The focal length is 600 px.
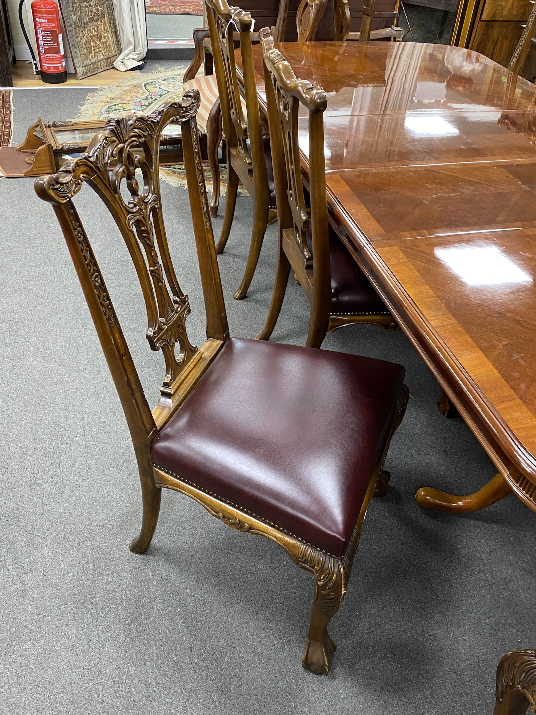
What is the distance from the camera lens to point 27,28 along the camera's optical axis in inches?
159

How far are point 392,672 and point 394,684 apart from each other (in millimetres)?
23

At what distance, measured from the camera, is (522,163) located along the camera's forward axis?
1.63 m

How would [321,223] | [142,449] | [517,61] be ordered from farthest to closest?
[517,61] → [321,223] → [142,449]

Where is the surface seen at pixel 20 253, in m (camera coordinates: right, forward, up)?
(-1.00, 2.46, 0.42)

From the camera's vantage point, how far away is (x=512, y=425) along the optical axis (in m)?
0.87

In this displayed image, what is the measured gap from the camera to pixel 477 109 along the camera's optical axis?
6.50 ft

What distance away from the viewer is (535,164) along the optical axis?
64.2 inches

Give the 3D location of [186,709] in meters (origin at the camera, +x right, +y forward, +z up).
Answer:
(-0.16, 1.17, -0.70)

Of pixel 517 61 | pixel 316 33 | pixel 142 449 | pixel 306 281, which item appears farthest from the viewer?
pixel 316 33

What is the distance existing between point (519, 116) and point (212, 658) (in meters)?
1.81

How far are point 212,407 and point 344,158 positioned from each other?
0.81 meters

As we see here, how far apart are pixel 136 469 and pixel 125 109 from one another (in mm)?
2772

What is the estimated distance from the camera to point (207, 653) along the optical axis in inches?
49.7

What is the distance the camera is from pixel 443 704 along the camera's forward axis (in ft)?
3.95

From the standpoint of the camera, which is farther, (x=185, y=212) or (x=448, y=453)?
(x=185, y=212)

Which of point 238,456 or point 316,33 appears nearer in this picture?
point 238,456

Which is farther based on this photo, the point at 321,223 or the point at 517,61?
the point at 517,61

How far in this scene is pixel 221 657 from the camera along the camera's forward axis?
1259 millimetres

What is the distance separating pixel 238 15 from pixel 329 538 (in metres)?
1.39

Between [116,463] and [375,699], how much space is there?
34.3 inches

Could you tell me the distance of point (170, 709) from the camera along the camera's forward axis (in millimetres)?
1171

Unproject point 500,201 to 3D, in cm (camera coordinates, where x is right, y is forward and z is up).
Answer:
(55, 144, 37)
